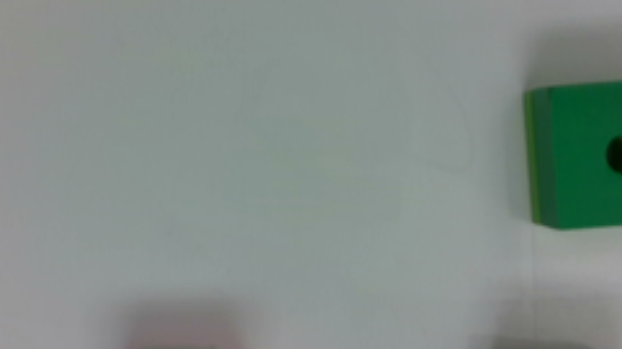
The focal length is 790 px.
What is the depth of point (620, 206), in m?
0.322
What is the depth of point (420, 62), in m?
0.348
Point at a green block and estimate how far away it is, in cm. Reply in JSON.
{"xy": [595, 134], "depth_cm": 32.1}
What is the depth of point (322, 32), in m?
0.347
